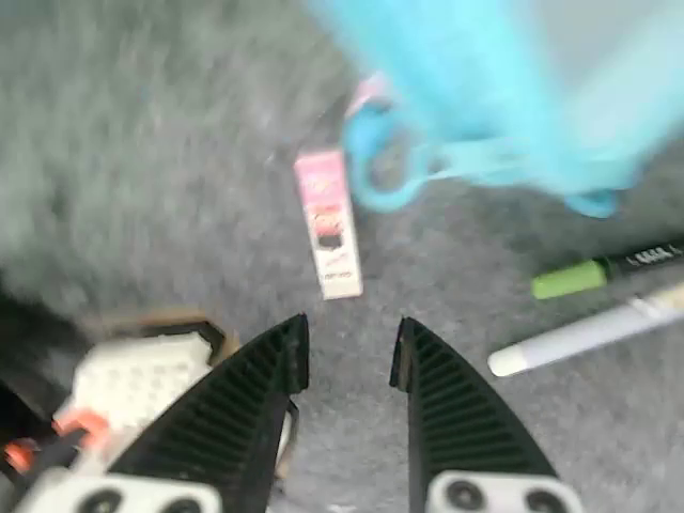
The estimated depth of the green marker from the camera is 18.8 centimeters.
Width-wise, the pink eraser comes in at 1.7 centimeters.
The segment joining the green marker located at (609,267) and the pink eraser located at (328,224) has a length of 11.0 centimeters.
